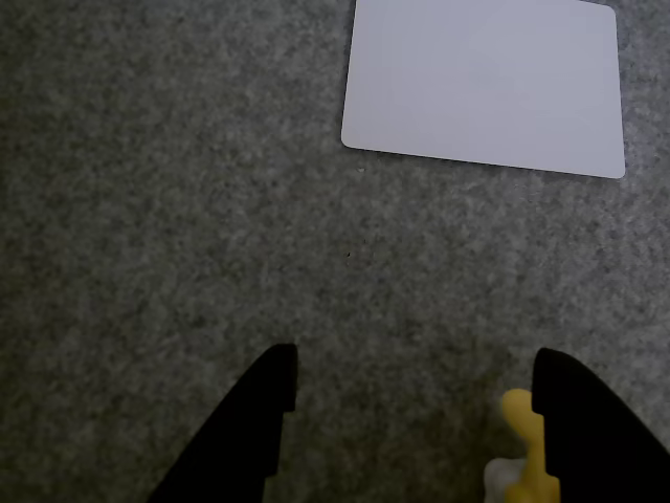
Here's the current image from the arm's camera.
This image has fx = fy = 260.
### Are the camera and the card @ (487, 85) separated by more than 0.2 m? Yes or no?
no

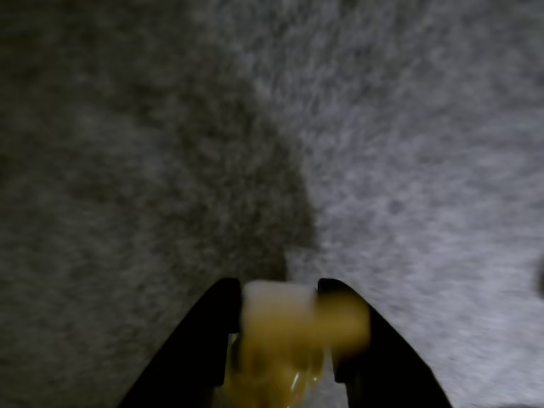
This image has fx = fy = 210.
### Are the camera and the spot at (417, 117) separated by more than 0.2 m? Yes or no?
no

